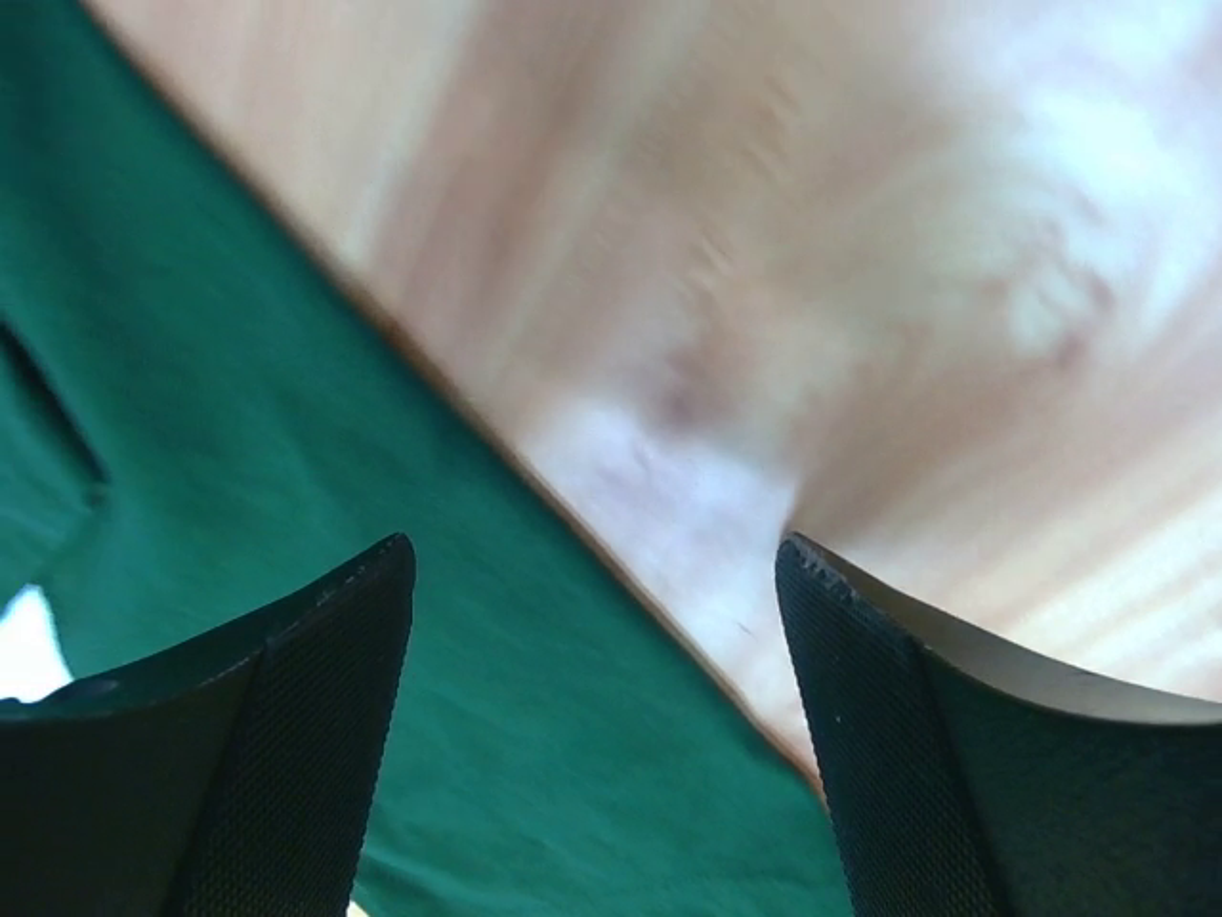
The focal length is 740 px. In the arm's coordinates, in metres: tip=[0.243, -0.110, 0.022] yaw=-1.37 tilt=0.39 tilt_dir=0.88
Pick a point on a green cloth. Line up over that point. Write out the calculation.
Green cloth: pixel (569, 772)
Where the gripper would land: (608, 528)
Gap right in the image ≈ -0.012 m
Gap up in the image ≈ -0.088 m
Image right, in the arm's axes = (cos(yaw), sin(yaw)) = (cos(-1.37), sin(-1.37)) = (0.199, -0.980)
Image up, in the arm's axes = (-sin(yaw), cos(yaw)) = (0.980, 0.199)
Move = gap right × image right + gap up × image up = -0.012 × (0.199, -0.980) + (-0.088) × (0.980, 0.199) = (-0.089, -0.006) m
Target = tip + move = (0.243, -0.110) + (-0.089, -0.006) = (0.154, -0.116) m
Distance to move = √((-0.089)² + (-0.006)²) = 0.089 m
Lined up already (within 0.02 m)? 0.089 ≥ 0.02, so no
